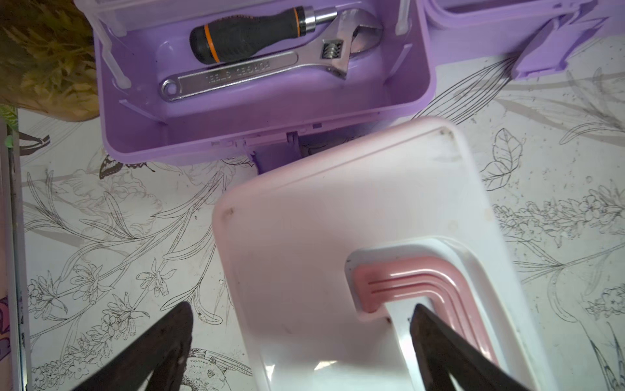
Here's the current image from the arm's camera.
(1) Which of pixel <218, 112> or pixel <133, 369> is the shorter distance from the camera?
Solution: pixel <133, 369>
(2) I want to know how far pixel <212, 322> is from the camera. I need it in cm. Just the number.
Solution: 24
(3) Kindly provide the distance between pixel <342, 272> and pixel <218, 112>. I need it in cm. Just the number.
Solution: 22
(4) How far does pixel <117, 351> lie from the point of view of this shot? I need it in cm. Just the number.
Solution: 24
